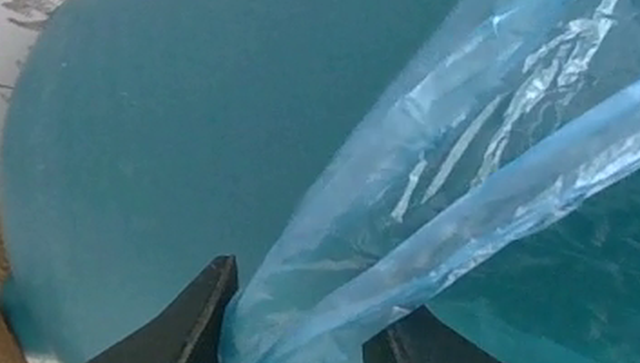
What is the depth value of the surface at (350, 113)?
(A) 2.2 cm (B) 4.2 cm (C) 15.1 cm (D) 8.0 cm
(C) 15.1 cm

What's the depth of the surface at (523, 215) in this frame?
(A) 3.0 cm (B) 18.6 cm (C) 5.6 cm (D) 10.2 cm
(D) 10.2 cm

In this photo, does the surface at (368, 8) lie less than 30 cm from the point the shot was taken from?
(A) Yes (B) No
(A) Yes

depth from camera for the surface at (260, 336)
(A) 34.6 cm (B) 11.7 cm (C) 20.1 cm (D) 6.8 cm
(B) 11.7 cm

